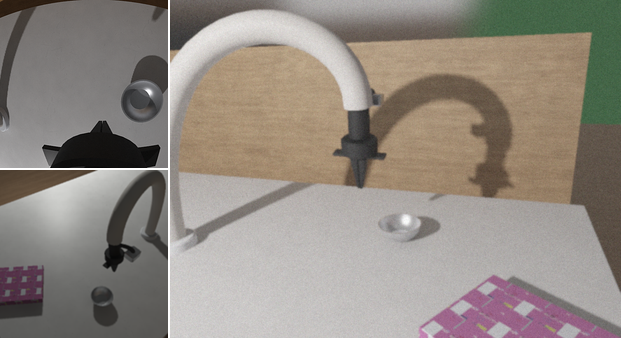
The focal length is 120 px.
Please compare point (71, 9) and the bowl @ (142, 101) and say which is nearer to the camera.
bowl @ (142, 101)
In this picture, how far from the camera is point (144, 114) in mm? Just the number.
230
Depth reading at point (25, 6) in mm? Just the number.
682
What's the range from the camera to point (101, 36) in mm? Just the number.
265
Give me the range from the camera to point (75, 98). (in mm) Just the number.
287
